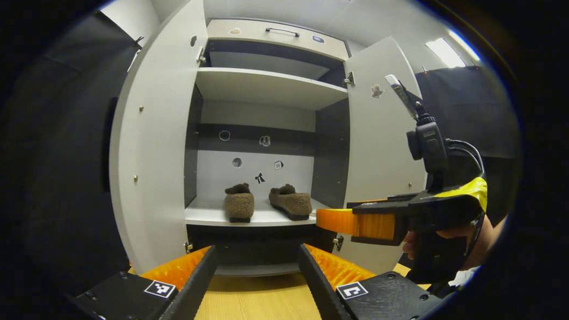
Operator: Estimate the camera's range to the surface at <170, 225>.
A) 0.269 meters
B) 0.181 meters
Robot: A
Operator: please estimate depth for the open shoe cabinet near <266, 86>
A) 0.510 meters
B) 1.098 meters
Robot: A
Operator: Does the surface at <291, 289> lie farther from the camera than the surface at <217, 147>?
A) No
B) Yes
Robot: A
